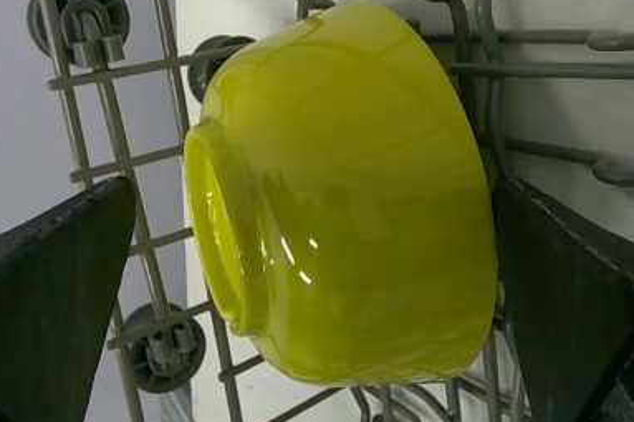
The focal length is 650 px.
Question: Which side of the grey roller wheel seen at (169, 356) would you tap to send it away from the middle of the picture, left or right? Format: JSON
Answer: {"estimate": "right"}

Question: If a plan requires the grey roller wheel to be right of the gripper in the camera view, is that requirement met? Format: JSON
Answer: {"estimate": "no"}

Question: Of the two upright gridlines in a rule-of-thirds overlay, which one, left or right, is closer to the dish rack seen at (76, 14)? Format: JSON
Answer: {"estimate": "left"}

